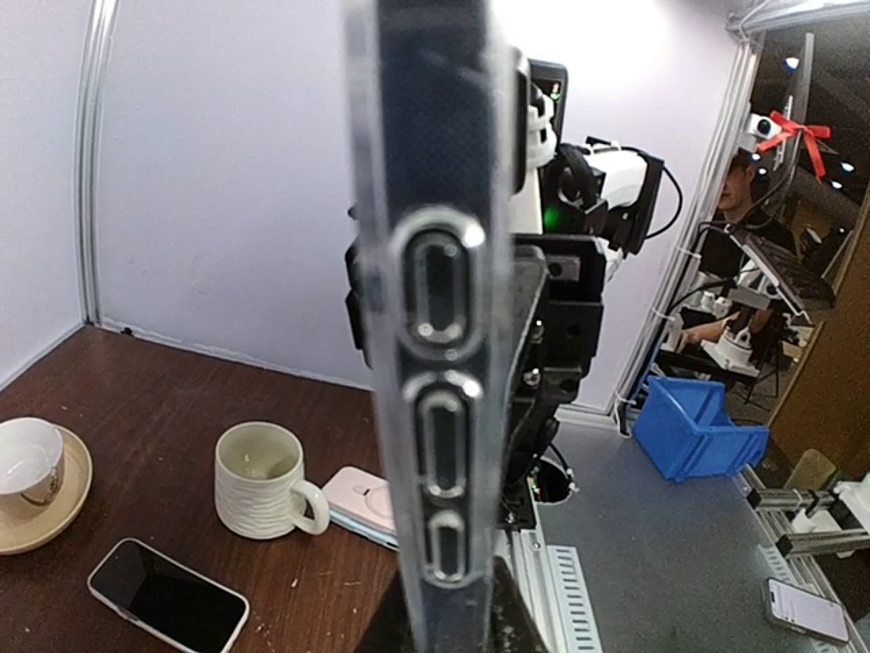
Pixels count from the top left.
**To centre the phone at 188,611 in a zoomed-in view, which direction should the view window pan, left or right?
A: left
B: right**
A

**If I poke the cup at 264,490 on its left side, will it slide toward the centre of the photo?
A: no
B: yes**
B

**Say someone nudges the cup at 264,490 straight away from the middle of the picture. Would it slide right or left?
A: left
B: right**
A

